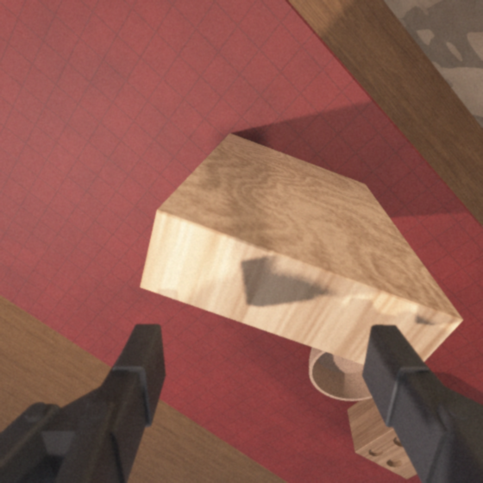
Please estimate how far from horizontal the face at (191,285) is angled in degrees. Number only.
0
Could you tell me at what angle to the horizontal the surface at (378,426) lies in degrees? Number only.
90
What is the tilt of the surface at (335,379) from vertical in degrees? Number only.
14
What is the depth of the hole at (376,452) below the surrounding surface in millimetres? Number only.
4
